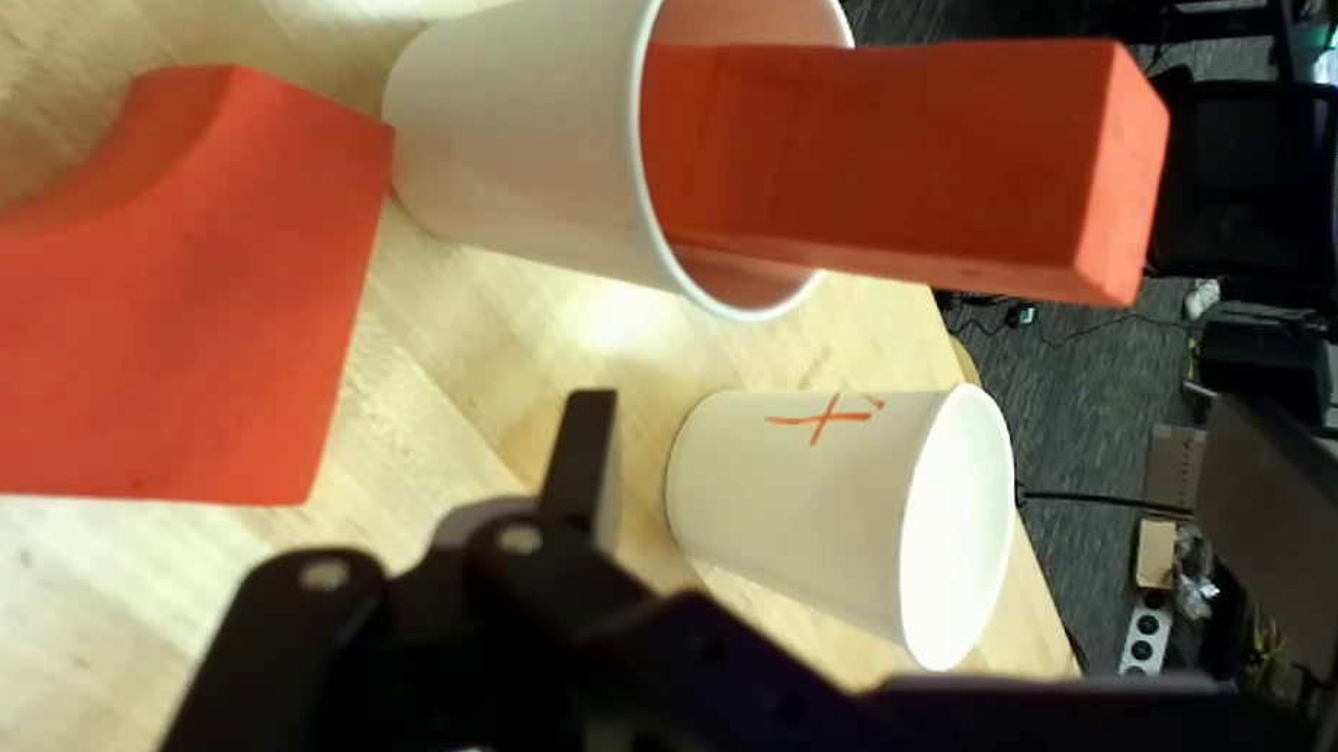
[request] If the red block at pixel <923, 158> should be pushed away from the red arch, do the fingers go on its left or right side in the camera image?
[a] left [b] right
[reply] [a]
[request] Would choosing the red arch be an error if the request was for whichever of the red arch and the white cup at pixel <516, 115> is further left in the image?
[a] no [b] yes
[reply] [a]
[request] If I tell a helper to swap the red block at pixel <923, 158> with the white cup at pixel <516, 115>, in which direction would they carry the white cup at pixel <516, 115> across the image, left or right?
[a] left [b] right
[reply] [b]
